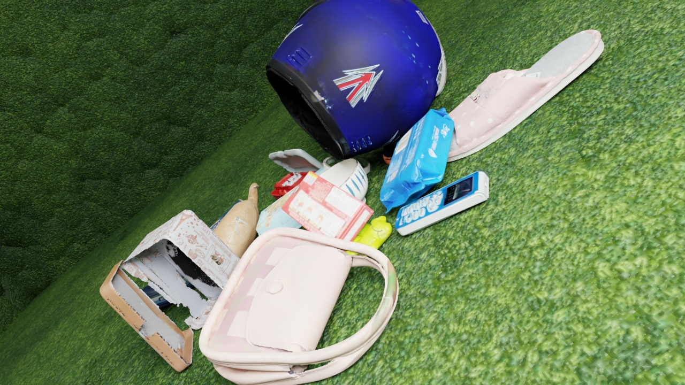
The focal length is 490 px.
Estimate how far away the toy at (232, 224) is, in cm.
94.8
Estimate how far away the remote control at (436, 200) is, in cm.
60.9
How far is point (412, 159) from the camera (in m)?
0.658
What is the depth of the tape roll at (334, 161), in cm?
90.1
